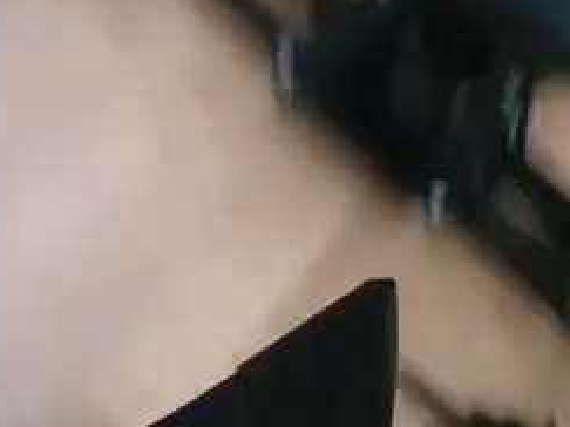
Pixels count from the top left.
Give the depth of the spot at pixel <334, 292> relative to the camera. I need it in cm. Digits only.
41.4
Quick one: depth of the spot at pixel <392, 116>, in cm? Digits only.
38.8
Between the spot at pixel <221, 73> and the spot at pixel <137, 371>, which is further from where the shot was taken?
spot at pixel <221, 73>
Range to the spot at pixel <137, 151>, in cm? Digits only.
39.4
Estimate the distance that separates the spot at pixel <334, 292> and the spot at pixel <10, 160>. I need it in cm. Digits only.
16.5
How much distance separates the camera from the spot at pixel <10, 160>, in cm? Digits only.
36.3
